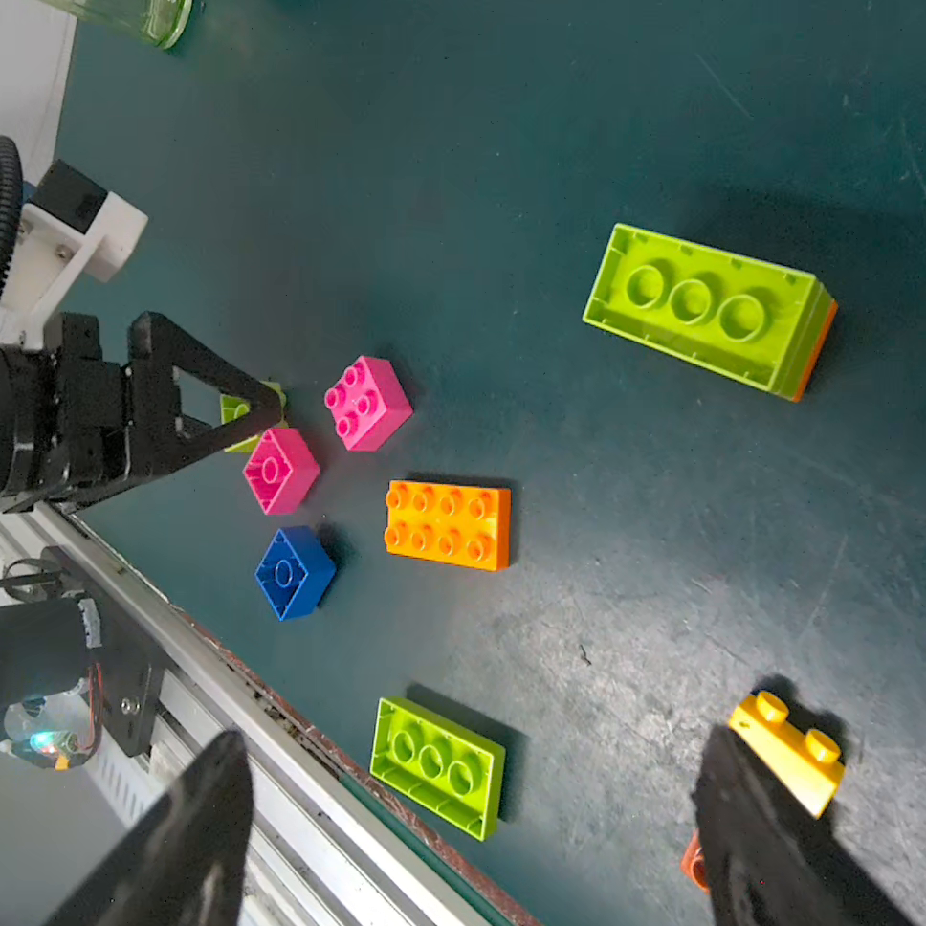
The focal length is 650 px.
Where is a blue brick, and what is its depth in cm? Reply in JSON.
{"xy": [294, 572], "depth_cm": 33.1}
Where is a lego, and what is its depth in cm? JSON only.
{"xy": [734, 313], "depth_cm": 19.5}
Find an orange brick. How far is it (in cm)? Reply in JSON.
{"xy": [447, 524], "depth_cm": 28.4}
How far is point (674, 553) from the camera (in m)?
0.233
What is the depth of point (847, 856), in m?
0.070
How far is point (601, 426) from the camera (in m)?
0.256
